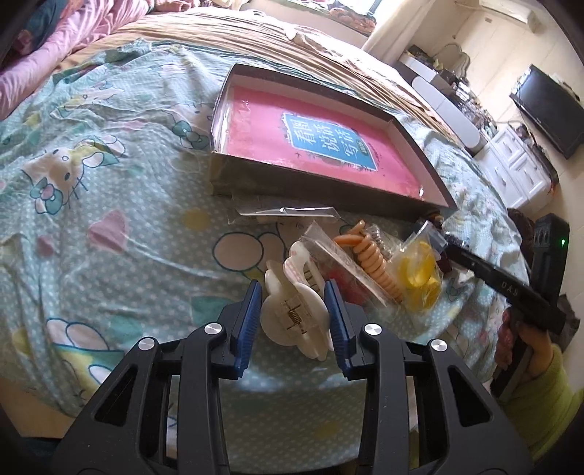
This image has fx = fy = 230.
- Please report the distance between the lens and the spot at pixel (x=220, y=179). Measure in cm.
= 15.0
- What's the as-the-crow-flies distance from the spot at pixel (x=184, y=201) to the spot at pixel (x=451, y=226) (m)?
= 0.354
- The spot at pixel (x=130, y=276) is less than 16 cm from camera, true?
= Yes.
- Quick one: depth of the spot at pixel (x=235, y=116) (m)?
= 0.227
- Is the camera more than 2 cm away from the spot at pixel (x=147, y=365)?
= Yes.
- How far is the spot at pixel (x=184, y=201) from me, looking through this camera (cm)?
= 14.8
